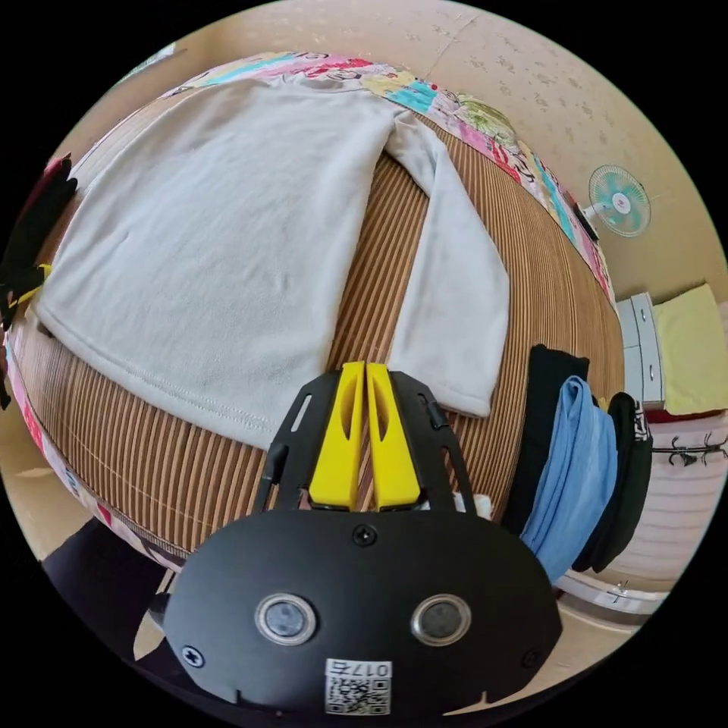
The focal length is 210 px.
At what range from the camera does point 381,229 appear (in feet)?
0.672

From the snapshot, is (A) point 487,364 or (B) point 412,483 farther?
(A) point 487,364

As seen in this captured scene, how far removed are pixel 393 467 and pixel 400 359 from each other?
129 mm

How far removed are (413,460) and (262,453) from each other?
0.125 metres

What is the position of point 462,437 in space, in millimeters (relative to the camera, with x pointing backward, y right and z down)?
(-194, 103, 68)

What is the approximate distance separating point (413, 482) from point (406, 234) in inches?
9.75

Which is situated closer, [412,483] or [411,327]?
[412,483]

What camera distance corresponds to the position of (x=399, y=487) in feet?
0.201

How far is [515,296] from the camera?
9.73 inches

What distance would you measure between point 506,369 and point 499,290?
0.097 meters

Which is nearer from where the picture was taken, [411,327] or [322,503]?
[322,503]

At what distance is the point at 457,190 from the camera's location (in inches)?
8.21

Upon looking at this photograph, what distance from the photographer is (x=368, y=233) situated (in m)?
0.200

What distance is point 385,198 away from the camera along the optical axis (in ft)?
0.698

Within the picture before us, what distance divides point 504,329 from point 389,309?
14.5 centimetres

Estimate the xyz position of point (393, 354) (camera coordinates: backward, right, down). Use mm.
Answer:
(-186, 29, -14)

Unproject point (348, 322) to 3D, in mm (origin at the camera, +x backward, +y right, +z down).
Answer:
(-182, -10, -41)

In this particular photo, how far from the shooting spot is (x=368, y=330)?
18.6 centimetres

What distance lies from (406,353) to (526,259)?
1.056 ft

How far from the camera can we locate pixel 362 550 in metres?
0.040

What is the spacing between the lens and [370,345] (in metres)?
0.184
